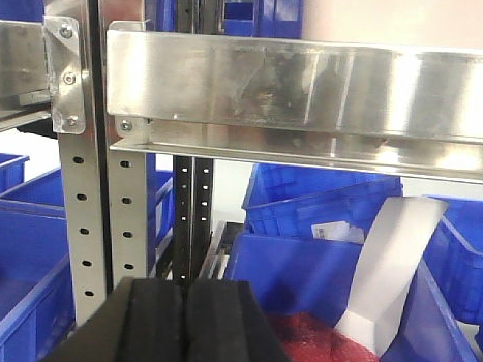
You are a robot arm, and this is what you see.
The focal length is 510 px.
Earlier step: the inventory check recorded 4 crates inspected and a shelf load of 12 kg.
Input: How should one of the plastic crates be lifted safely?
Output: Grip it firmly on both sides and keep it level while lifting.
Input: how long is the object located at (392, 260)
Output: Approximately 27.7 cm.
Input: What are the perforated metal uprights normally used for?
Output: Supporting shelves or a frame
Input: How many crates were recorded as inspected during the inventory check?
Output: 4 crates
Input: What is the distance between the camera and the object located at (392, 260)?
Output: That's 88.8 cm.
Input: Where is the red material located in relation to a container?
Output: Inside a blue crate
